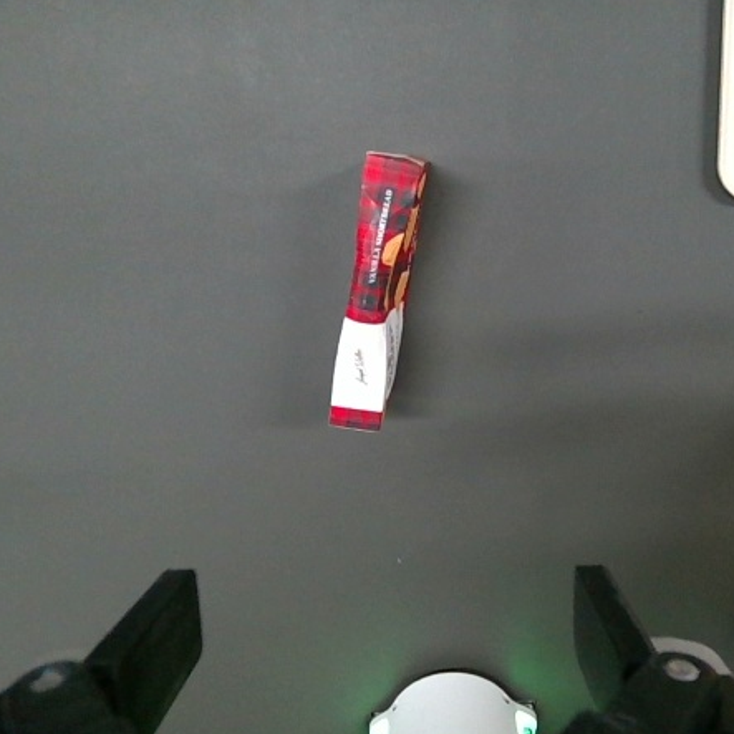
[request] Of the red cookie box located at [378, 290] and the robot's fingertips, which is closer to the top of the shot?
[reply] The red cookie box located at [378, 290]
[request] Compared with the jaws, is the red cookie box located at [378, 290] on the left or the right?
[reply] Left
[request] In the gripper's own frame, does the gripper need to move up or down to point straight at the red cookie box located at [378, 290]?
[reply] Up
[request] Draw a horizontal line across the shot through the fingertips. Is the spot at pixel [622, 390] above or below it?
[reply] Above
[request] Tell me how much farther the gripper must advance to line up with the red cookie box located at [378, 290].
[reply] 33.3 centimeters
